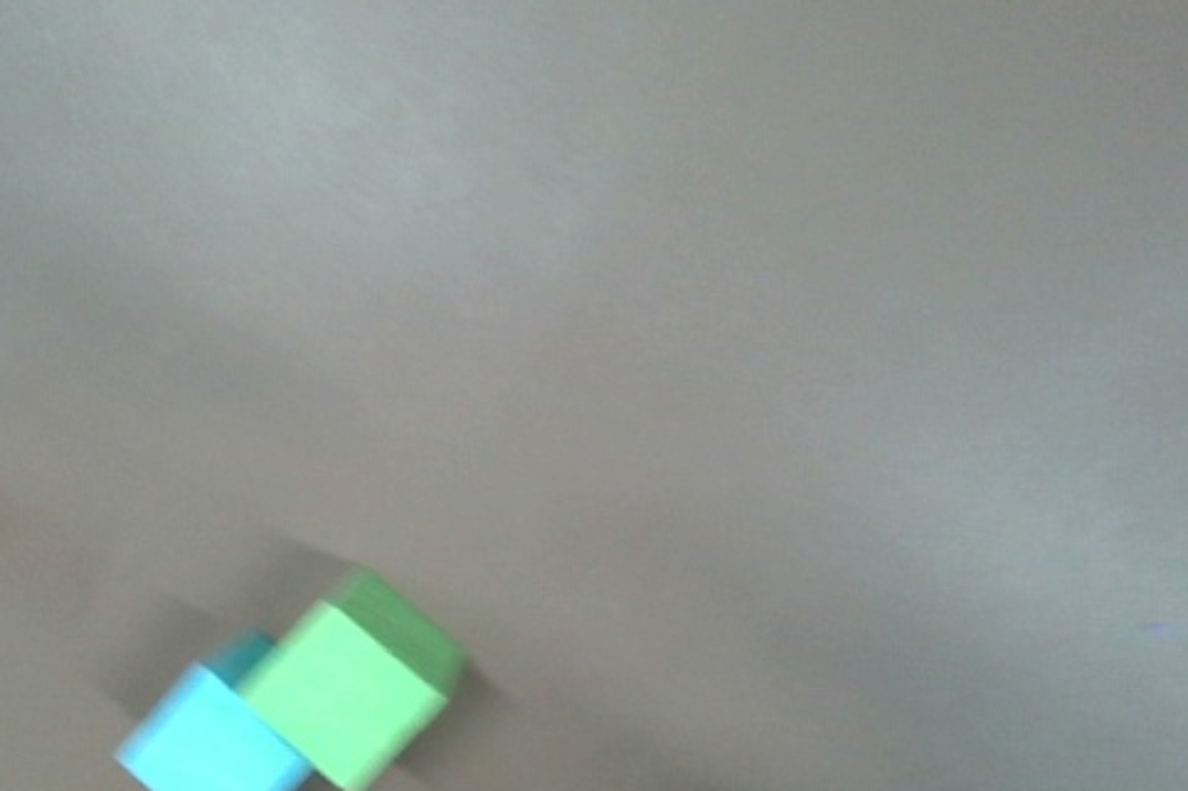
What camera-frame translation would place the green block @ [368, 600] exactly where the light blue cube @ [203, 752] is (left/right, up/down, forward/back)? Left by 7 cm, down by 6 cm and back by 1 cm.
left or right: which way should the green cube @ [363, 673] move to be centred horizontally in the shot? Right.
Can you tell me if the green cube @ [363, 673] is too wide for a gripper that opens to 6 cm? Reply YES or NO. YES.
